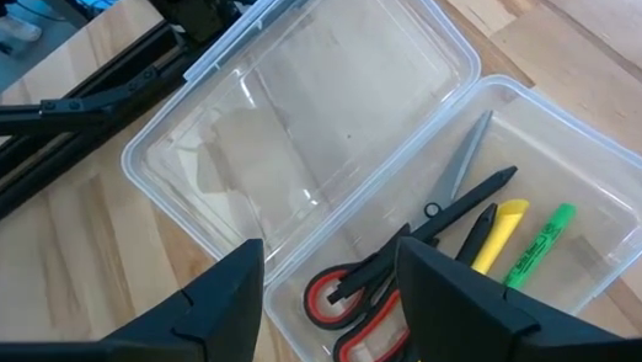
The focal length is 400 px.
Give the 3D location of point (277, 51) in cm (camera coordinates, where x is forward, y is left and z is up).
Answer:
(37.2, 4.1, 12.0)

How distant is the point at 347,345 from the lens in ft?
0.83

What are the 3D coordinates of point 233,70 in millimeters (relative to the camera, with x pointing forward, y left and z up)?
(382, 84, 105)

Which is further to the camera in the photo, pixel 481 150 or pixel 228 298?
pixel 481 150

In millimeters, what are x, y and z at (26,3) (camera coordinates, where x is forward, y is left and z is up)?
(2156, 1643, 992)

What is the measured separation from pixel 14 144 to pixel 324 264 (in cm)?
38.1

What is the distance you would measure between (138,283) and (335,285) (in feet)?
0.58

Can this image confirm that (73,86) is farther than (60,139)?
Yes

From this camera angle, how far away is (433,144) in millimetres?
291

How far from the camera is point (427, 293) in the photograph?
3.44 inches

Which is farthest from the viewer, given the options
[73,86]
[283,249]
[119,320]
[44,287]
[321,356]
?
[73,86]

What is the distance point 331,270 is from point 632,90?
0.732 ft

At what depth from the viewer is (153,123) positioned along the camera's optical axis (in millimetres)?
379

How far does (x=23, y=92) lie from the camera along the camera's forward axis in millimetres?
490

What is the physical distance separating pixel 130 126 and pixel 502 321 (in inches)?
16.33

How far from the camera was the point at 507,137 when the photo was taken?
27.6 centimetres

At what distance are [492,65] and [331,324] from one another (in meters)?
0.22

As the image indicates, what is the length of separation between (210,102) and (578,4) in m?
0.30

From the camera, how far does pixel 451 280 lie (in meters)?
0.08

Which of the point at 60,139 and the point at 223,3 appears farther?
the point at 60,139

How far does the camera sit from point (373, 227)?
0.933 feet

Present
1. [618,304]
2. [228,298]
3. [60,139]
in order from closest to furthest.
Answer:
[228,298]
[618,304]
[60,139]

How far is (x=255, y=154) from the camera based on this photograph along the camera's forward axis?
339 millimetres
